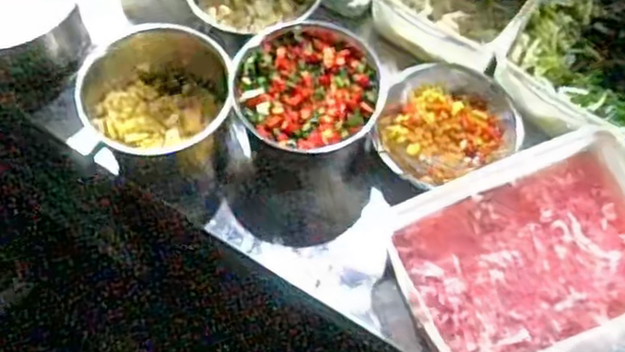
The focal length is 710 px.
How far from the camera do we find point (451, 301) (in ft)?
2.322

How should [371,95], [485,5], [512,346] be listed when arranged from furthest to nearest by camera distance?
[485,5], [371,95], [512,346]

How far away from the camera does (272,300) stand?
767 mm

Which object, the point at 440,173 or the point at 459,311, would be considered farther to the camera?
the point at 440,173

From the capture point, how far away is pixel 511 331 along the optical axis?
2.280 ft

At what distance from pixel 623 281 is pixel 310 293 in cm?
32.4

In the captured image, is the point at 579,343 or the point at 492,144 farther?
the point at 492,144

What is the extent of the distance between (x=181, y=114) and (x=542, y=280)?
0.434 metres

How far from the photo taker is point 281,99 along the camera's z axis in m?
0.763

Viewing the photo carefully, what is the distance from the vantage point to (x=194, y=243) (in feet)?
2.567

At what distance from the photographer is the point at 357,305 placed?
75.6 cm

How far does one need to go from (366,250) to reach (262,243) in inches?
4.53

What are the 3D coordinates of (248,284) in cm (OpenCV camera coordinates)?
(-7.0, 11.8, 77.3)

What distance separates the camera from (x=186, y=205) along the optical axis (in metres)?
0.789

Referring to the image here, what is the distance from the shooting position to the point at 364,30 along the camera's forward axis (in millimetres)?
900

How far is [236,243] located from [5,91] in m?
0.313

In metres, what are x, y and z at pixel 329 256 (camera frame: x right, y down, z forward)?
(0.019, 0.089, 0.781)

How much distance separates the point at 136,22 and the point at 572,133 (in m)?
0.548

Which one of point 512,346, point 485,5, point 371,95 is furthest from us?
point 485,5

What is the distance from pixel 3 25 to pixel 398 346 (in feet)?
1.867

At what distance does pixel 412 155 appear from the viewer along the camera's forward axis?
824 millimetres

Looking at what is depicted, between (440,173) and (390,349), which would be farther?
(440,173)

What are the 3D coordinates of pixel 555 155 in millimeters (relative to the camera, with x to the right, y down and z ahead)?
(265, -23, 776)
